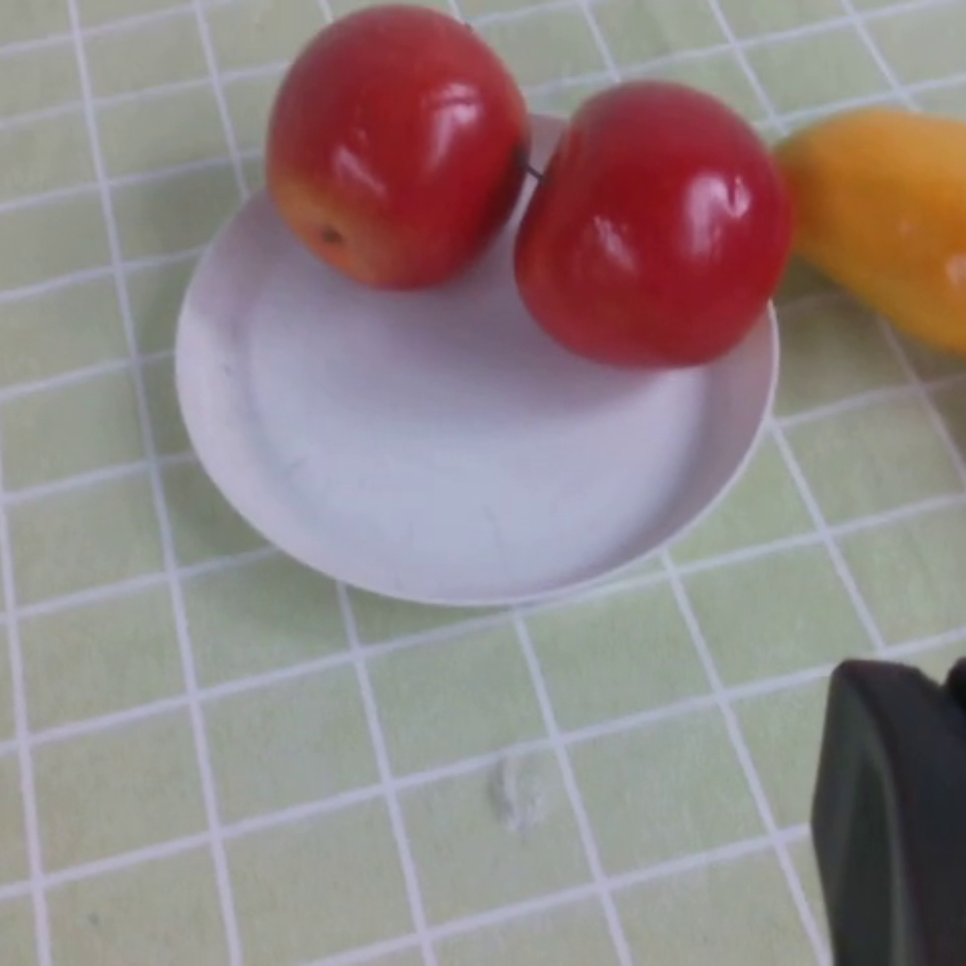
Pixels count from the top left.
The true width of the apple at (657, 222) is 7cm.
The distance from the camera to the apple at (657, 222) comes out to 32cm.
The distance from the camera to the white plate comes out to 38cm.
